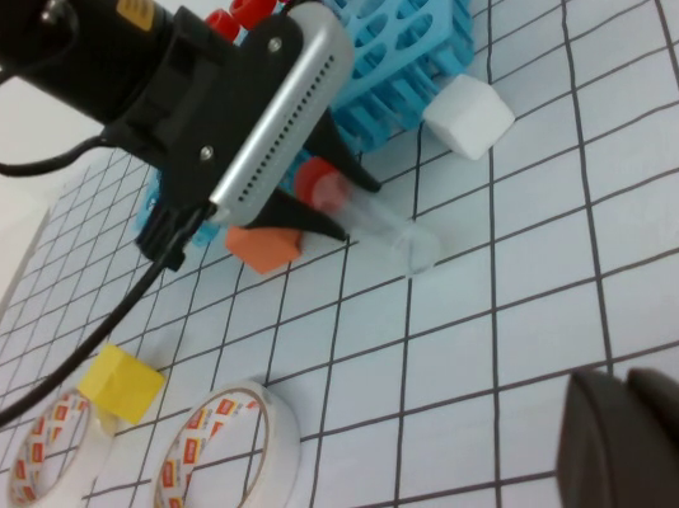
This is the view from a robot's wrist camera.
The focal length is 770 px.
Query: Before I pick it up, is the white block near (469, 118) wider than 7.1 cm?
Result: no
Query: The white block near (469, 118) vs the orange block near (265, 245), which is nearer the lens?
Result: the white block
Query: The white block near (469, 118) and the rack near (416, 13): distance?
Result: 8.2 cm
